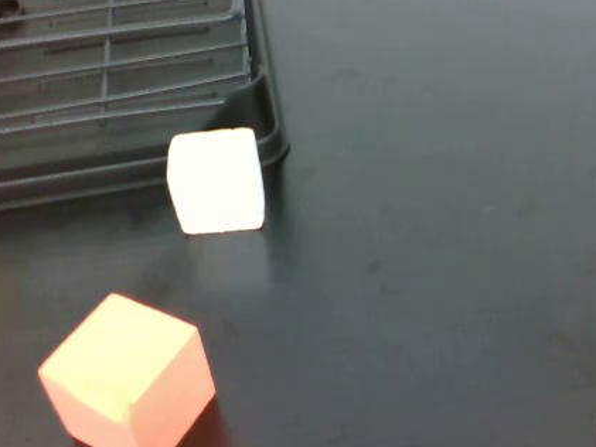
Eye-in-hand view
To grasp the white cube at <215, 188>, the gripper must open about 0.039 metres.
